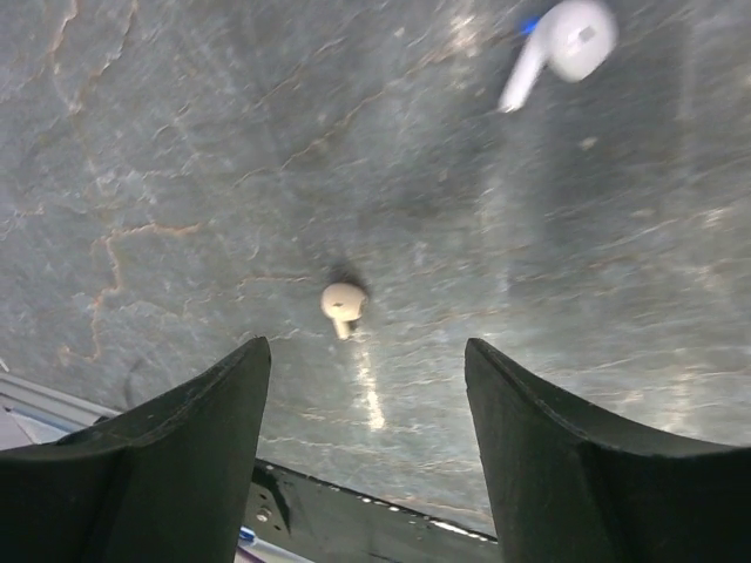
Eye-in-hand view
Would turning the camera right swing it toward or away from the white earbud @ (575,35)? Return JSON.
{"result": "toward"}

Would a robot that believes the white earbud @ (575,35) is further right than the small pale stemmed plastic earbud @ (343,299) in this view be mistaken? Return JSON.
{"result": "no"}

